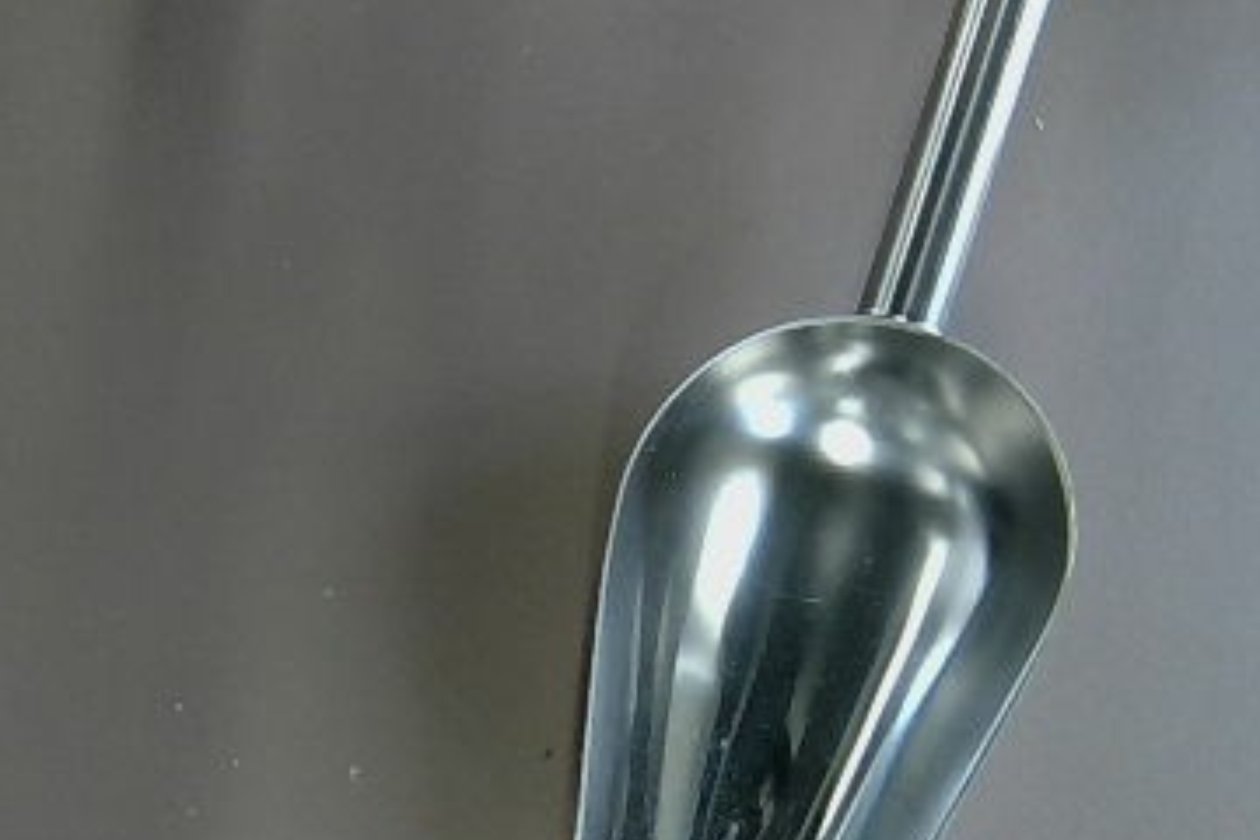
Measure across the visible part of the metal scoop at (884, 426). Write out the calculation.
Actual size ≈ 7.9 cm
Edge pixels: (726, 353), (1068, 513)
Apparent size = √((1068 − 726)² + (513 − 353)²) = 378 px
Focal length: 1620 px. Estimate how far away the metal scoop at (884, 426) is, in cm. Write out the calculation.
Depth = focal length × actual size ÷ apparent size = 1620 × 7.9 ÷ 378 = 33.9 cm
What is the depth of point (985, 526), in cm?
34.6
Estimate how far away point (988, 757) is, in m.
0.38
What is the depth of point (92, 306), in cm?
37.9
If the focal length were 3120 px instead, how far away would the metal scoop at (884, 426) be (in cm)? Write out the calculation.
Depth = focal length × actual size ÷ apparent size = 3120 × 7.9 ÷ 378 = 65.2 cm
